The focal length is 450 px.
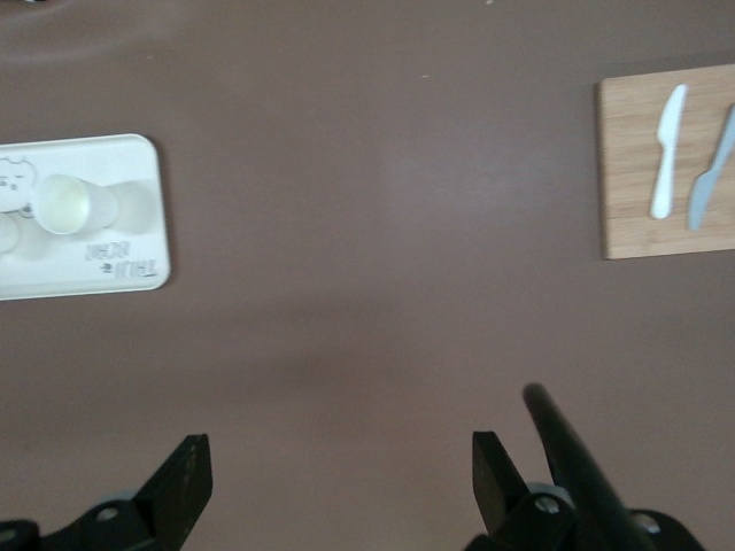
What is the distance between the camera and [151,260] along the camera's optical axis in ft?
2.113

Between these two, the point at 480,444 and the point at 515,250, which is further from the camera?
the point at 515,250

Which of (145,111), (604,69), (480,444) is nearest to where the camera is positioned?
(480,444)

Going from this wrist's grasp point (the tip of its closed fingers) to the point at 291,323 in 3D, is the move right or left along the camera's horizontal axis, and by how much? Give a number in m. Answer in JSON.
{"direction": "left", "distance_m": 0.104}

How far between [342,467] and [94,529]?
1.995 ft

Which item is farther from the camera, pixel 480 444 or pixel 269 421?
pixel 269 421

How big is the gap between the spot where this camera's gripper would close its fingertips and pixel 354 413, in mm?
508

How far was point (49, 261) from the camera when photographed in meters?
0.654

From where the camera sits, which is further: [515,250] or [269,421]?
[269,421]

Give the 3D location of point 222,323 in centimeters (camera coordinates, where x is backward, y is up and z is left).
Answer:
(-65.0, -6.7, 21.7)

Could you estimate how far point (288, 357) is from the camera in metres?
0.649

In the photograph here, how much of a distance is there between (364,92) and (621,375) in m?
0.536

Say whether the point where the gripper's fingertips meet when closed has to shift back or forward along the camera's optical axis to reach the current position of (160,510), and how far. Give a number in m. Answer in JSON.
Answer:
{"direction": "back", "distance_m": 0.050}

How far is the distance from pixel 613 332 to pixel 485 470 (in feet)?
1.897

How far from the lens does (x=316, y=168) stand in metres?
0.621

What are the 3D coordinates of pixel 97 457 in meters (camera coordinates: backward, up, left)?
(-0.681, -0.279, 0.423)

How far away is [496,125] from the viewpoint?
0.601 metres

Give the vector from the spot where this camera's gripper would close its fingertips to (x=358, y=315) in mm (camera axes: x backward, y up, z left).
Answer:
(-474, 6, 5)

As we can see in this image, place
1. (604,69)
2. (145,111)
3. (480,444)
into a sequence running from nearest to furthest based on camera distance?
(480,444)
(604,69)
(145,111)

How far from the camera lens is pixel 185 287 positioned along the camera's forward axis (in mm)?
648

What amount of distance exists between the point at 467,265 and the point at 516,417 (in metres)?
0.231

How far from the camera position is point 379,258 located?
62.8 centimetres

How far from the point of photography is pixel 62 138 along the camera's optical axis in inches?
24.99

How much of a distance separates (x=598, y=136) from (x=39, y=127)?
0.787 m

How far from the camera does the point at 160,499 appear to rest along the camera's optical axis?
4.50 inches

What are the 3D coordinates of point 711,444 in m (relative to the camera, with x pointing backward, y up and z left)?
(-0.628, -0.239, -0.486)

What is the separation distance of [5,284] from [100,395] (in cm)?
21.9
